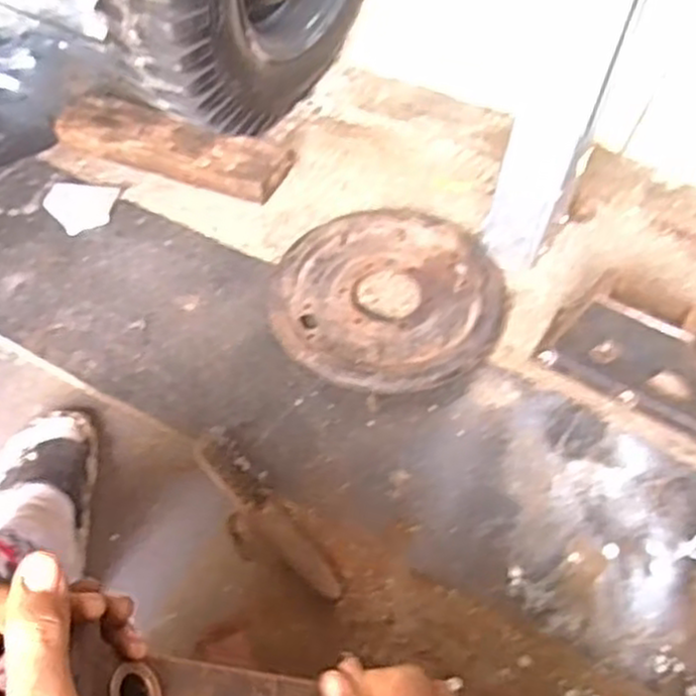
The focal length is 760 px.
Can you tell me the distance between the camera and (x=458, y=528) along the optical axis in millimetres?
834

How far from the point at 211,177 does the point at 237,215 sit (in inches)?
2.56

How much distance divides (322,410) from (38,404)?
0.334m

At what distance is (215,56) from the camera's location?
0.905m

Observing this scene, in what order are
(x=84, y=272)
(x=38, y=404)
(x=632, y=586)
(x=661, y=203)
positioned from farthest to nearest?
(x=661, y=203), (x=84, y=272), (x=38, y=404), (x=632, y=586)

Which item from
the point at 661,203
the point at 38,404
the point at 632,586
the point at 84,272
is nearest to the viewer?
the point at 632,586

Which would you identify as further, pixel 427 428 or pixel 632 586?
pixel 427 428

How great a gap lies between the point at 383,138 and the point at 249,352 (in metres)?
0.445

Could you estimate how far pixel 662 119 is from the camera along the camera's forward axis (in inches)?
46.78

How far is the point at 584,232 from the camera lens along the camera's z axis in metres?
1.066

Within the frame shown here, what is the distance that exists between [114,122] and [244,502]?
62.3 cm

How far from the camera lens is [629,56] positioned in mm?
1227

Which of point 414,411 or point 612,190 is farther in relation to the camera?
point 612,190

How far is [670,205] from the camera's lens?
3.635 ft

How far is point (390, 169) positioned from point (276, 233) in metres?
0.203

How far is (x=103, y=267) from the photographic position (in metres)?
1.010

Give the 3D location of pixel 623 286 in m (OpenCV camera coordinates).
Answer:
(0.314, -0.070, 0.878)

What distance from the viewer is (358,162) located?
114.0 centimetres

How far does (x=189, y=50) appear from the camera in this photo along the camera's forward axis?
86.8 cm

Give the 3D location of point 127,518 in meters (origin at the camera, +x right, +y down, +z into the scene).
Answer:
(-0.236, 0.182, 0.816)

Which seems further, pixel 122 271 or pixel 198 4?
pixel 122 271

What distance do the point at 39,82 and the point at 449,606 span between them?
108.7 centimetres

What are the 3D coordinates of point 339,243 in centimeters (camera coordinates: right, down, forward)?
(-1.2, -14.1, 102.7)
